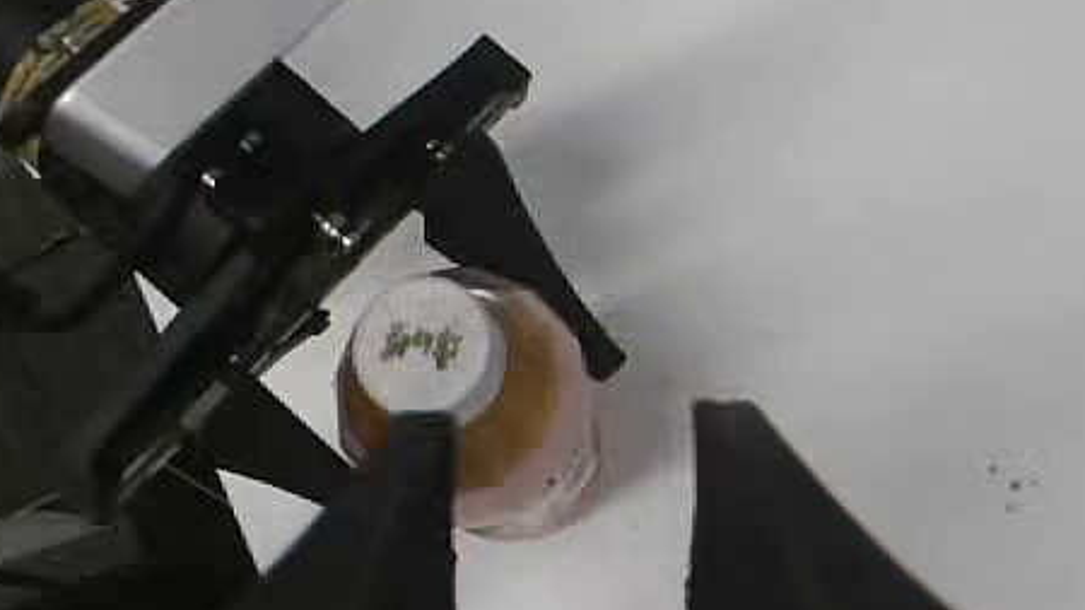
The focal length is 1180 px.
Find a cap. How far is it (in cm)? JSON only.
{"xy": [427, 343], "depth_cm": 24.1}
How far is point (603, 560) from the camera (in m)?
0.44
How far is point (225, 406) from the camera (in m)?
0.29
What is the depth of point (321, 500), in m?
0.29
